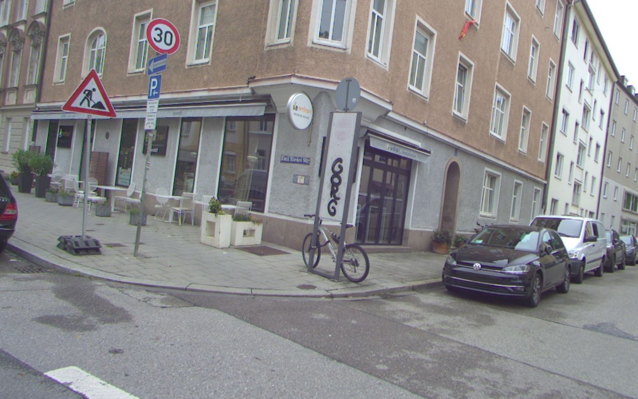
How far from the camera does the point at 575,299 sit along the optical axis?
8.90 meters

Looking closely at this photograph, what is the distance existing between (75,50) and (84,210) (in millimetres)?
9402

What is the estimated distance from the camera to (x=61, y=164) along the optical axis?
20.2 meters

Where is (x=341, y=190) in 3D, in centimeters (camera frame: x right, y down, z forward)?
(41, -15, 794)

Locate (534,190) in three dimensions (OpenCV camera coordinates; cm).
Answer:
(1157, -45, 2268)

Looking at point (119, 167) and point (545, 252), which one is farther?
point (119, 167)

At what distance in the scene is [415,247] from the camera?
45.6ft

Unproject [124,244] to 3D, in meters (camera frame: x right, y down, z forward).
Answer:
(-3.78, 0.86, 9.03)

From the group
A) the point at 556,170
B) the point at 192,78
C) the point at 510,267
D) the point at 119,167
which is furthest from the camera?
the point at 556,170

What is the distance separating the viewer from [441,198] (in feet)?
49.2

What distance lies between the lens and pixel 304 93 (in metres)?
10.2

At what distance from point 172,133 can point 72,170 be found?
759 centimetres

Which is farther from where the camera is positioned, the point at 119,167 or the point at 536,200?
the point at 536,200

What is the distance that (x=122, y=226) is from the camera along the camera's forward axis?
38.3ft

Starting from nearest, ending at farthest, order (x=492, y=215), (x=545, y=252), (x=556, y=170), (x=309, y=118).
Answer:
(x=545, y=252) → (x=309, y=118) → (x=492, y=215) → (x=556, y=170)

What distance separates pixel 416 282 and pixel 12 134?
24.6 metres

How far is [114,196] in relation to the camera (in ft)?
48.1

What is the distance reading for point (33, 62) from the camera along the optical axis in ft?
78.1

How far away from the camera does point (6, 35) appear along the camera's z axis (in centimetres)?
2638

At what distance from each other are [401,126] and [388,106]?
1.69 meters

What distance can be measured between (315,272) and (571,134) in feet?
85.1

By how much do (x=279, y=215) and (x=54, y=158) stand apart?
14.4m

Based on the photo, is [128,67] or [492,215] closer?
[128,67]
